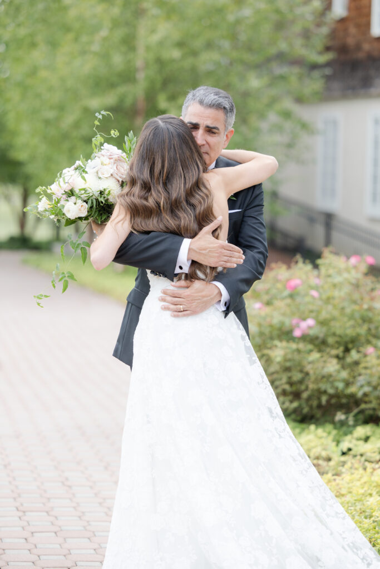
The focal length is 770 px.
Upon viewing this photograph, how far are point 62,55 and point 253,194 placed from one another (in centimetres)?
1504

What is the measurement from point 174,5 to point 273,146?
3972 mm

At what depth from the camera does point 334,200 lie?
18.9 meters

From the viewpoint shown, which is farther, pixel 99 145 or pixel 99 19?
pixel 99 19

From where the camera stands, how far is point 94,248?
3152mm

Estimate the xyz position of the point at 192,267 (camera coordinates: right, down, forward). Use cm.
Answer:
(1, -7, 327)

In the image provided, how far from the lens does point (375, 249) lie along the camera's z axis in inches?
667

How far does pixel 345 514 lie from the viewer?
335 cm

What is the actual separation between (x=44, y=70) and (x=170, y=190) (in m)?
16.1

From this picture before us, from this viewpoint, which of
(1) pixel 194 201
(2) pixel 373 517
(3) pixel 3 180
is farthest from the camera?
(3) pixel 3 180

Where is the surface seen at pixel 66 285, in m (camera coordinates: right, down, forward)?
(-0.52, 0.00, 3.23)

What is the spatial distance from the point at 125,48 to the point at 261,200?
14.6 metres

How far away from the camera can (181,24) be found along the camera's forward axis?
53.9 feet

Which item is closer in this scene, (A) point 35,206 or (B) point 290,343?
(A) point 35,206

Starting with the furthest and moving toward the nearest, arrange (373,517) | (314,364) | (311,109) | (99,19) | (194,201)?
1. (311,109)
2. (99,19)
3. (314,364)
4. (373,517)
5. (194,201)

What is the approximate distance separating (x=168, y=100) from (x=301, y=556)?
15574mm

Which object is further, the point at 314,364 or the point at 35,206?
the point at 314,364

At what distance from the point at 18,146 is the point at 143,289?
70.2 feet

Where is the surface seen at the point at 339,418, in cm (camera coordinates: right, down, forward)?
(122, 110, 633)

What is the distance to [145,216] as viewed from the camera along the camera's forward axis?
10.3ft

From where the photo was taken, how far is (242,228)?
3.53 meters

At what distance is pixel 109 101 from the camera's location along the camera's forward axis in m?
17.1

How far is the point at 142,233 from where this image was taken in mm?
3186
